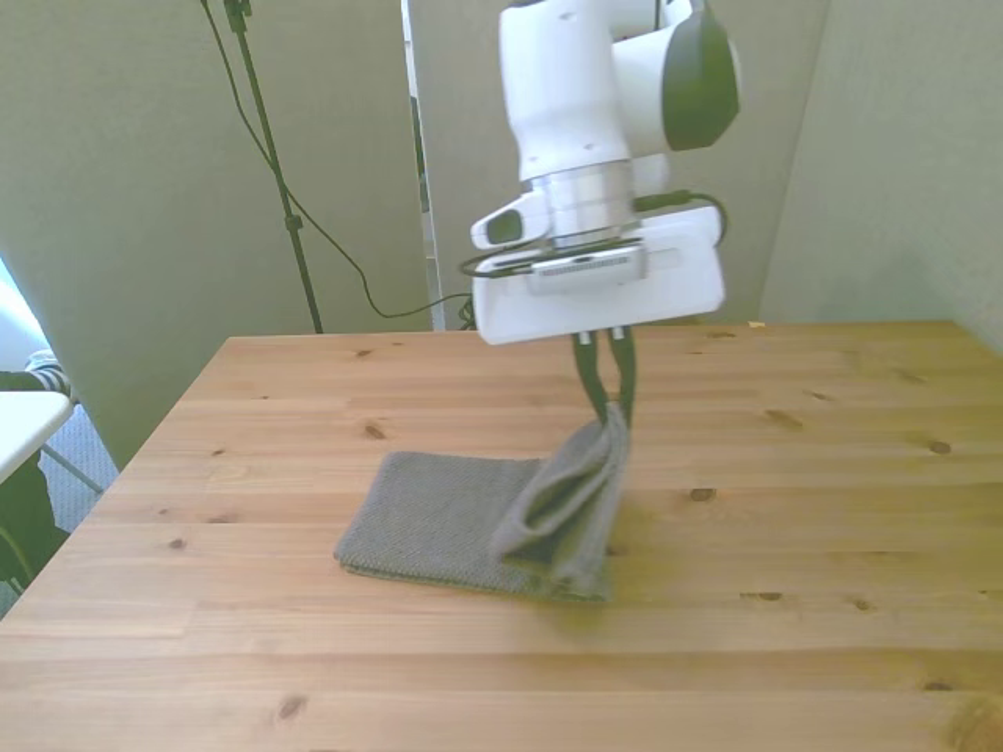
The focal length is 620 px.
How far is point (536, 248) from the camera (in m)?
0.49
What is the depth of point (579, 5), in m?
0.43
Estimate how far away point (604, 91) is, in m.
0.45
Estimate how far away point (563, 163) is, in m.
0.45
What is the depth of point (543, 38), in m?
0.43
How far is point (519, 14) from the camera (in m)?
0.44
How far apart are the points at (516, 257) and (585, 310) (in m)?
0.07
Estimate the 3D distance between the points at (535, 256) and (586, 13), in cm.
17.3
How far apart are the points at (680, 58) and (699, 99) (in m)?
0.03
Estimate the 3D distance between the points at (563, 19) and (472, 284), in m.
0.20
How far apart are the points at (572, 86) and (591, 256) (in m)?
0.12
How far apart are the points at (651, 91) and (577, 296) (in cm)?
17.3
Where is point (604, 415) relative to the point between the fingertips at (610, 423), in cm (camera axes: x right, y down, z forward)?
-0.8, -0.8, -1.3
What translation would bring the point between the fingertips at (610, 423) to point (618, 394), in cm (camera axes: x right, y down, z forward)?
0.3, -2.7, -2.0
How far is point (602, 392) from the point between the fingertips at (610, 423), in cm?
3.5
